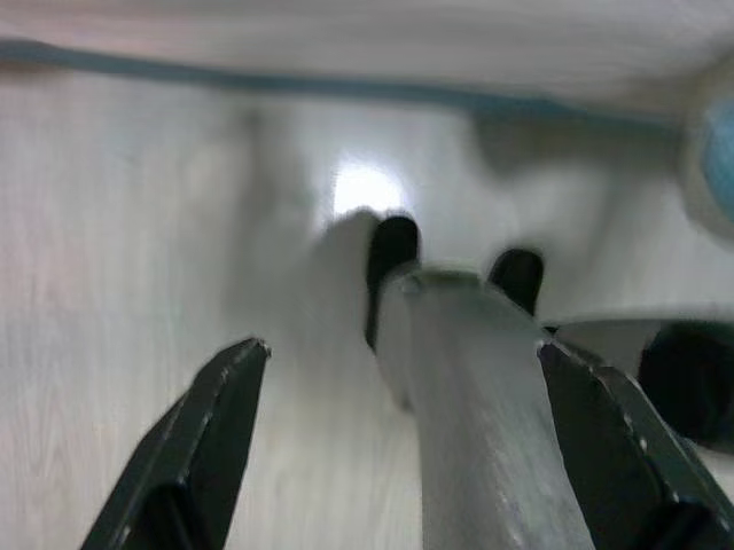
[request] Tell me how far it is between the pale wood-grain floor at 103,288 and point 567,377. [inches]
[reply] The direct distance between the pale wood-grain floor at 103,288 and point 567,377 works out to 24.4 in.
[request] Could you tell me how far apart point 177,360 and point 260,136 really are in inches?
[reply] The Euclidean distance from point 177,360 to point 260,136 measures 12.3 in.
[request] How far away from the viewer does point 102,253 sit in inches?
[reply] Point 102,253 sits 23.0 in from the camera.
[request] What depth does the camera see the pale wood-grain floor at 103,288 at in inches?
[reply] Relative to the camera, the pale wood-grain floor at 103,288 sits at a depth of 23.3 in.
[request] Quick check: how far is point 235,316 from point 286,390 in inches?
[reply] From point 235,316 to point 286,390 it is 4.8 in.
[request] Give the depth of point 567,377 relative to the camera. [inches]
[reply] Measured from the camera, point 567,377 is 3.9 in away.
